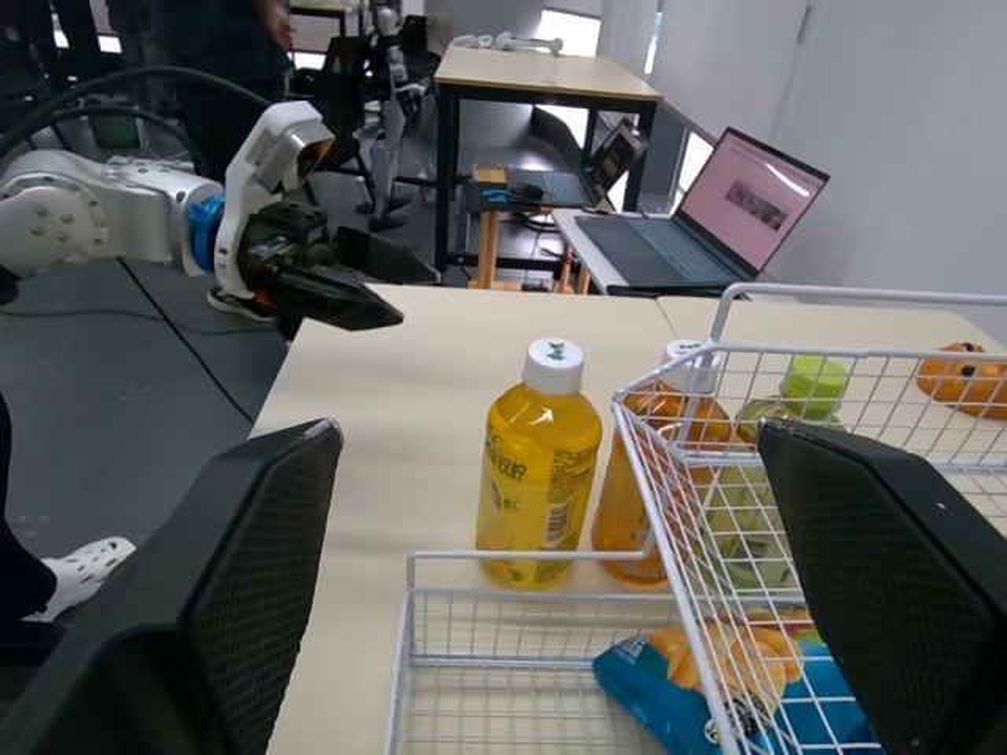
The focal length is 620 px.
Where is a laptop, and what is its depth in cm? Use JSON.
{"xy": [749, 195], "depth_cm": 109.5}
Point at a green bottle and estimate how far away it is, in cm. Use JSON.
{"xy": [815, 386], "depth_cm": 30.5}
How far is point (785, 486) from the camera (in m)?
0.10
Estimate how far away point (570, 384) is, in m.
0.31
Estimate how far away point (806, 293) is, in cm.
22.9
